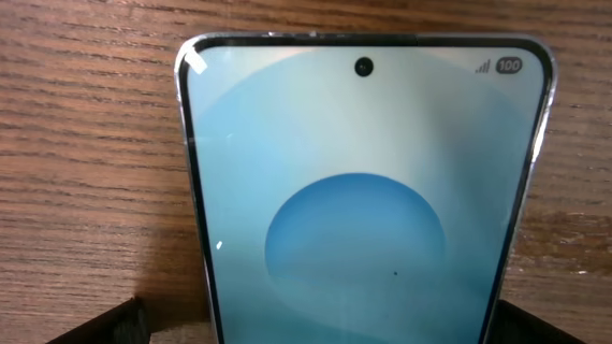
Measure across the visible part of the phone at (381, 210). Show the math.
True span: about 7.5 cm
Opposite edges: (197, 210), (520, 210)
Span in pixels = 520 - 197 = 323 px
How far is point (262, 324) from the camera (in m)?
0.092
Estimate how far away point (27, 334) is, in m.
0.100
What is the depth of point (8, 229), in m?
0.086
